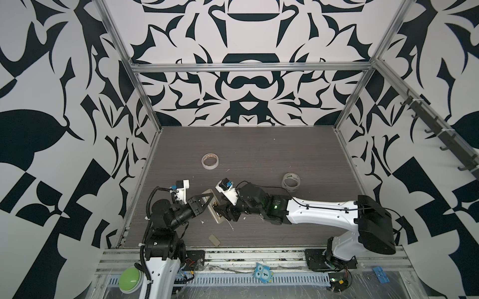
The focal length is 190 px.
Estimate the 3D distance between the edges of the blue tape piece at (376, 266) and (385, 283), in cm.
5.4
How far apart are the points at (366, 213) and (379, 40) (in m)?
0.82
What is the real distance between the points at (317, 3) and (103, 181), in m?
1.14
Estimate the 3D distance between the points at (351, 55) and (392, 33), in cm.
16.3
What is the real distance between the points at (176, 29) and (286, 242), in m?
1.03
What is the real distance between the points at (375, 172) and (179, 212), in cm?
93.9
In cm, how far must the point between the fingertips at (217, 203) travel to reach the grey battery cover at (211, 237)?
19.5
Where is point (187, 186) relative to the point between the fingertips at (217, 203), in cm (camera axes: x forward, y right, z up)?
-2.4, -10.9, 6.8
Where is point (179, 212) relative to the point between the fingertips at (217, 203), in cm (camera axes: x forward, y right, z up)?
-8.2, -12.1, -0.8
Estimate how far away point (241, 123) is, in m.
1.26
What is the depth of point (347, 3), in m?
0.76
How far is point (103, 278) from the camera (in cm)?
71.5
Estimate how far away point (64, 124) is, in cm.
60.2
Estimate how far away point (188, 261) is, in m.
0.73
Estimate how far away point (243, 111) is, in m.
1.19
